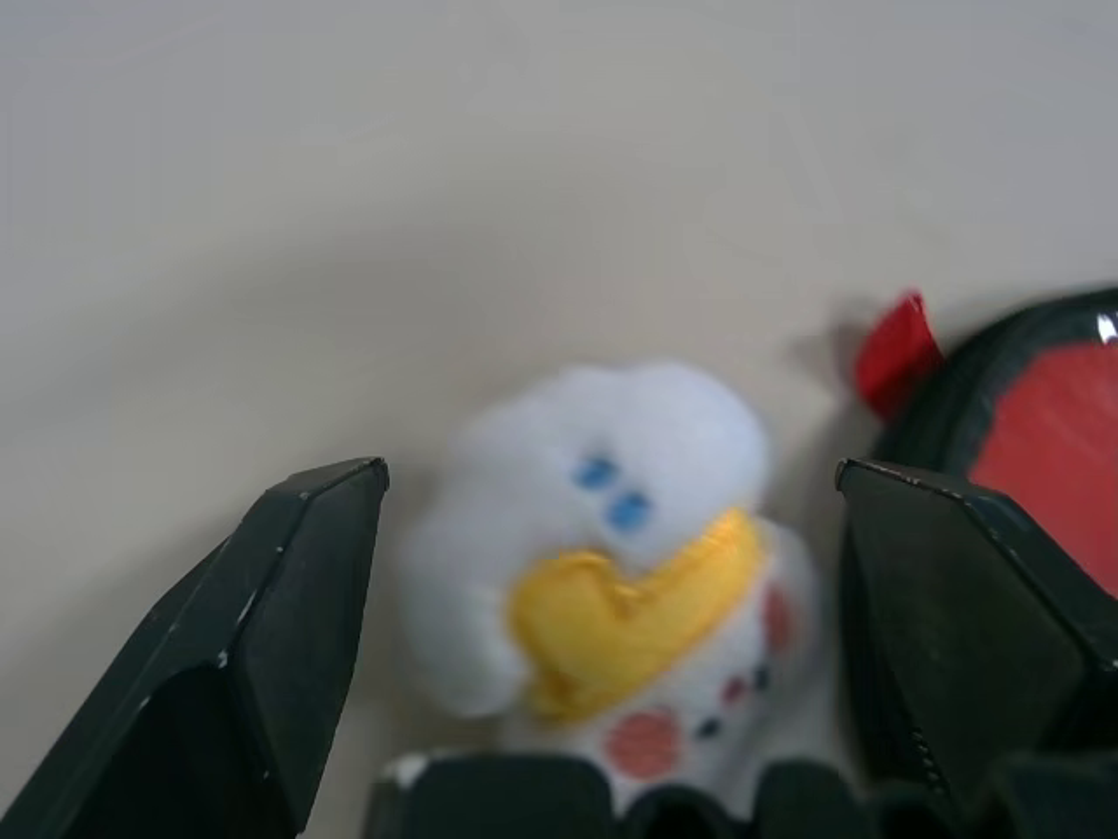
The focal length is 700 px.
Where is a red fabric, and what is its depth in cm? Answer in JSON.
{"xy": [898, 357], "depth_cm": 14.5}
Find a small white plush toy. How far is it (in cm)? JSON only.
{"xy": [600, 595], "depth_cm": 9.8}
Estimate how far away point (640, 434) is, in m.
0.109
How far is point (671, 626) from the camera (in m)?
0.099
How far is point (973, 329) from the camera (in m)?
0.164
